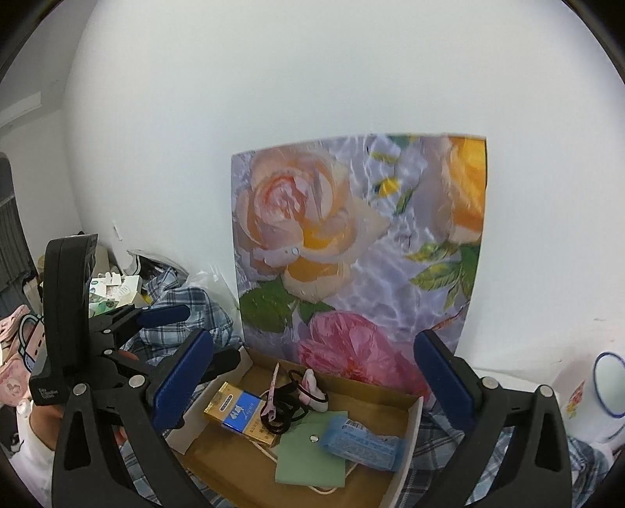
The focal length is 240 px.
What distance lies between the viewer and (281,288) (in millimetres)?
293

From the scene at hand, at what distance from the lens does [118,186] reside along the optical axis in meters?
0.58

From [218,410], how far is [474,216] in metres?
0.32

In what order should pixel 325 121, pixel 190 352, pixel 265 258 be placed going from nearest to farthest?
pixel 190 352 → pixel 325 121 → pixel 265 258

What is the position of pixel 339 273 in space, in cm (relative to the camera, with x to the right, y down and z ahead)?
(2.8, 1.2, 24.4)

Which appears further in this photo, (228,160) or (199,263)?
(199,263)

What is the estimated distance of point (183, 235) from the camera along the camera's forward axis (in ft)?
1.50

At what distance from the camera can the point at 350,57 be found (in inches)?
6.95

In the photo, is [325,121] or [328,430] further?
[325,121]

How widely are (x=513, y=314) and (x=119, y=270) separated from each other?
151.5 centimetres

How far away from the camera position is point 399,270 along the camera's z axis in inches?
8.19

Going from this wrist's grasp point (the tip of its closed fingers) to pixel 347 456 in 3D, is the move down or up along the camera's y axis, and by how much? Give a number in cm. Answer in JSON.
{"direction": "down", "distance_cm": 15.0}

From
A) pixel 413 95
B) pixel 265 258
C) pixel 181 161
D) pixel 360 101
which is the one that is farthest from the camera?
pixel 181 161

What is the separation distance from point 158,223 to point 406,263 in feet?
1.82

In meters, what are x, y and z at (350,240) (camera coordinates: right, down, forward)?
(0.037, -0.020, 0.229)

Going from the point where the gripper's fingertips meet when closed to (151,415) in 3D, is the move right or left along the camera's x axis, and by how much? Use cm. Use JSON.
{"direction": "left", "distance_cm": 5.3}

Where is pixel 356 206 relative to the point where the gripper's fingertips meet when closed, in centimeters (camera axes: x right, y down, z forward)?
(4.1, -8.7, 8.7)

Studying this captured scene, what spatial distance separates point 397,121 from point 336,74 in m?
0.08

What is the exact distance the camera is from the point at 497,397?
52 mm

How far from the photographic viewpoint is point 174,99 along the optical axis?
31.0 cm

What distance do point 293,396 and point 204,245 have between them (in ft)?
1.05

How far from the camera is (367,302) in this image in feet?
0.77

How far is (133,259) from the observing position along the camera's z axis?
0.53 metres

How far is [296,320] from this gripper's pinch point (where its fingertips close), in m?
0.17

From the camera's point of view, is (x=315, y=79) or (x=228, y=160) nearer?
(x=315, y=79)

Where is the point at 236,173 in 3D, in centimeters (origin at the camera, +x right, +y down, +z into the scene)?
(-10.0, -11.6, 29.4)
